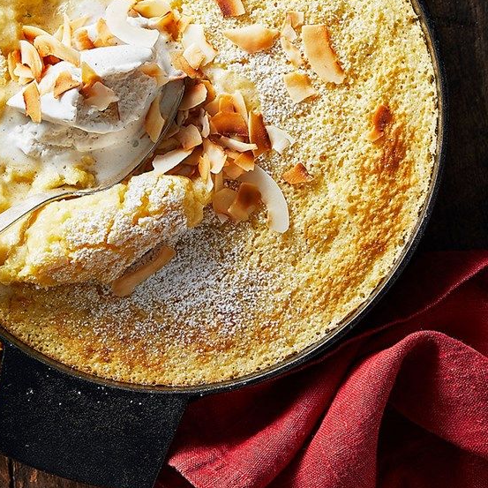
Compute the real length of the toasted coconut flake at (141, 273).
1) 4 centimeters
2) 2 centimeters
1
